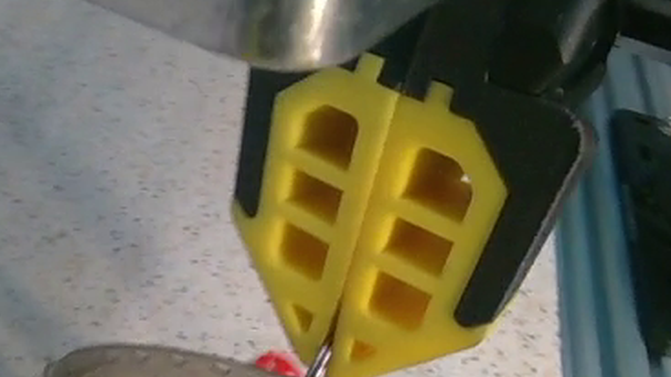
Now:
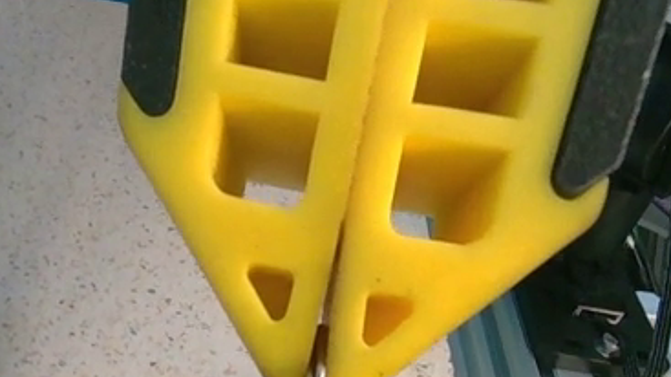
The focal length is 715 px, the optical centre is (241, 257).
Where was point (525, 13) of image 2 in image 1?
moved
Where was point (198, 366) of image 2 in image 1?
hidden
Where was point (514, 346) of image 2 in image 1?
[625, 328]
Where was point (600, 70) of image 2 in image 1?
moved
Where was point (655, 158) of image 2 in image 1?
out of view
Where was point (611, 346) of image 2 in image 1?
out of view
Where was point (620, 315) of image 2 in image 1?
out of view
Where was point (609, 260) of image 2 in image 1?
out of view
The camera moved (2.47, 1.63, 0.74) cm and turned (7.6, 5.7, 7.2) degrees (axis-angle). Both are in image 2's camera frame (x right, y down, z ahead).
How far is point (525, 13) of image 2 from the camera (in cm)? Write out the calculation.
In image 1: it moved, so can't triangulate
Estimated depth ~ 6.6 cm
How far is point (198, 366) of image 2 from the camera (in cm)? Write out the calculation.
In image 1: hidden, so can't triangulate
Estimated depth ~ 32.4 cm
